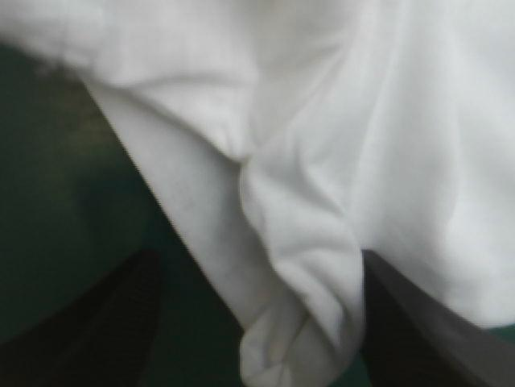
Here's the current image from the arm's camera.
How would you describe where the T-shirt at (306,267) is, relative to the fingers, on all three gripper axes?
0.5in right, 0.5in up and 0.5in back.

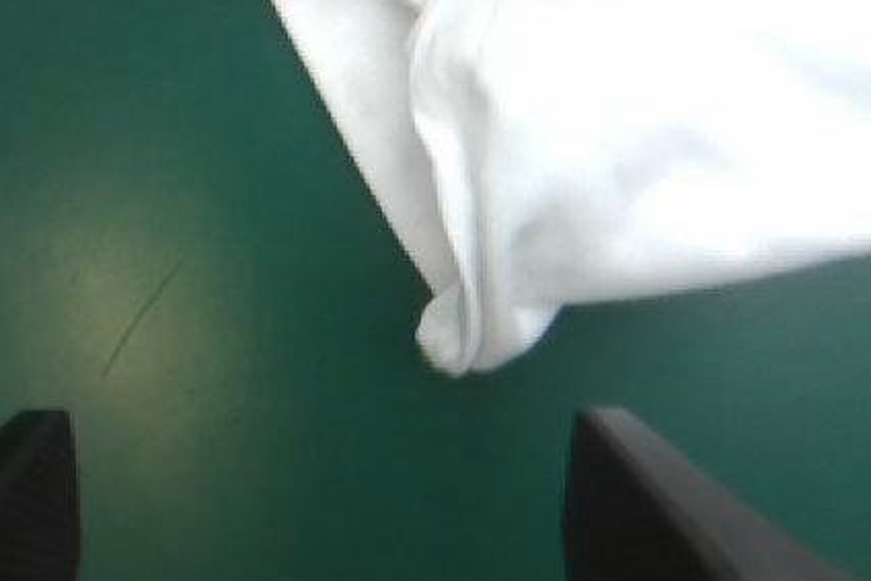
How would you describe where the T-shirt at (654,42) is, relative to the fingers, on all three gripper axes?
2.4in right, 1.4in up and 3.4in forward.

